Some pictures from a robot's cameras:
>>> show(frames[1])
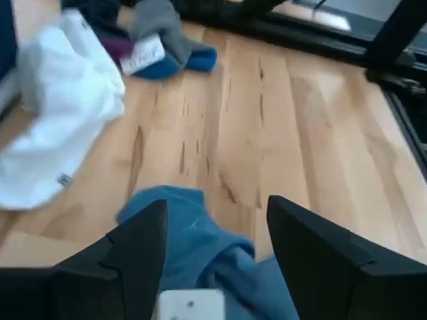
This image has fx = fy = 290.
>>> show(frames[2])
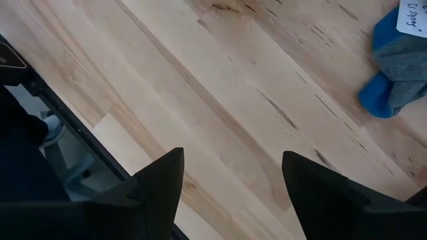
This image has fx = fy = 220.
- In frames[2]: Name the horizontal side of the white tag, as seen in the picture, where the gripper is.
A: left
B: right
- A
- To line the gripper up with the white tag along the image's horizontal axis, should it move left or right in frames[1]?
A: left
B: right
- A
